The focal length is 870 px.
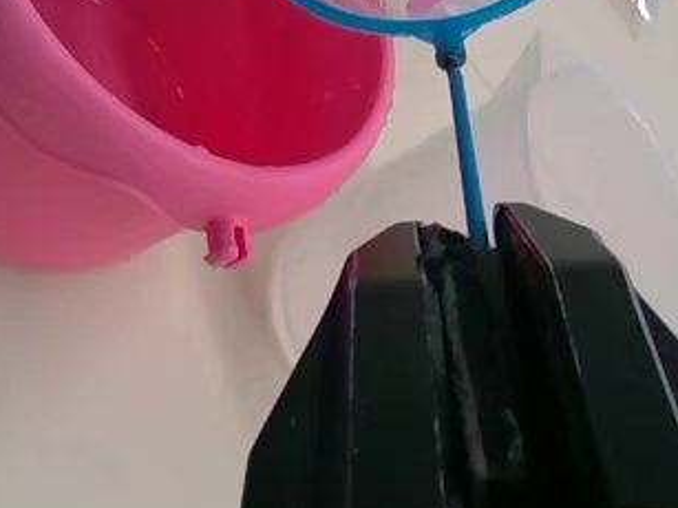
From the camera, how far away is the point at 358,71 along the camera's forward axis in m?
0.218

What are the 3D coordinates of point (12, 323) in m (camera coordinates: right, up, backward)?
(-0.081, -0.017, -0.224)

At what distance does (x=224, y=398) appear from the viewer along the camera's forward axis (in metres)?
0.258

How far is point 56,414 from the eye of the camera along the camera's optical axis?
0.224 metres

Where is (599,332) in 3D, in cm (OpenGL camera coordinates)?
(2.0, -0.6, -6.5)

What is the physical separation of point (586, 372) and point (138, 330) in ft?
0.650

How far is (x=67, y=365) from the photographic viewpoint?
0.230m

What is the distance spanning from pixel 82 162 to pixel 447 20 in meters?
0.076

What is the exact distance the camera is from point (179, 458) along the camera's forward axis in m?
0.242

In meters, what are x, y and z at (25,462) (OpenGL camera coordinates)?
(-0.074, -0.049, -0.215)

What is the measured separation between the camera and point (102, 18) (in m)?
0.253

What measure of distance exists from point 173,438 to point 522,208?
0.177 m

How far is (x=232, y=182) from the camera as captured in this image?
17.6 cm

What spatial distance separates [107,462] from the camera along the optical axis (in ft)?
0.749

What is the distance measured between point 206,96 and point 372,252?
188 millimetres

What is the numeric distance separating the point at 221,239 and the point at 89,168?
0.029m

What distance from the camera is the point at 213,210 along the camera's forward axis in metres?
0.177
